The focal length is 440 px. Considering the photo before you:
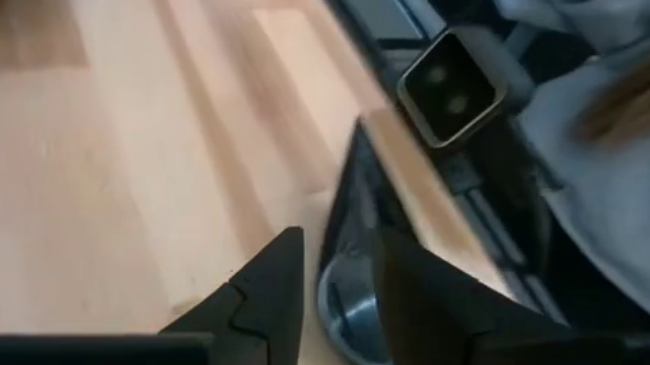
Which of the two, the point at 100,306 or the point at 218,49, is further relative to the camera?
the point at 218,49

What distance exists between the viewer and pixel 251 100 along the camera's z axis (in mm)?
195

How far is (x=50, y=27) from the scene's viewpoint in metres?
0.167

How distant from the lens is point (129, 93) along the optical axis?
0.167 m

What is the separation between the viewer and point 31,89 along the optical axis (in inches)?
5.89

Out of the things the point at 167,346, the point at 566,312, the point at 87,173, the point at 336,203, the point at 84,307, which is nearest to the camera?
the point at 167,346

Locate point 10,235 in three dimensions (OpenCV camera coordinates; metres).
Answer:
(-0.093, 0.016, 0.123)

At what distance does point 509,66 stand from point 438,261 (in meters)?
0.146

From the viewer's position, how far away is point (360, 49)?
0.254 m

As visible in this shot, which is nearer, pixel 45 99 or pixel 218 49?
pixel 45 99

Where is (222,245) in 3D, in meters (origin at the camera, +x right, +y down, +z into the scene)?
(-0.036, 0.022, 0.153)

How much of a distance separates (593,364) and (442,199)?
0.180m

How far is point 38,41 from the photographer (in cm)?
16.1

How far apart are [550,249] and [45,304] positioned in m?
0.210

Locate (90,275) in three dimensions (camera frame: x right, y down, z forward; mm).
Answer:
(-71, 28, 128)

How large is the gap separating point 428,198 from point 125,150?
0.136 m

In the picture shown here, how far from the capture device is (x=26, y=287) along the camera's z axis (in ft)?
0.389

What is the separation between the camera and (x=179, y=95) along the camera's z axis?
0.178 metres

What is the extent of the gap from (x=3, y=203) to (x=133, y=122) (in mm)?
52

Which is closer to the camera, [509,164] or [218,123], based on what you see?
[218,123]

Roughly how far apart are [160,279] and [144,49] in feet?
0.336

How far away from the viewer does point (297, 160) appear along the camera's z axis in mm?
188

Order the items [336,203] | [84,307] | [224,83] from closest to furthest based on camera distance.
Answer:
[84,307] < [336,203] < [224,83]
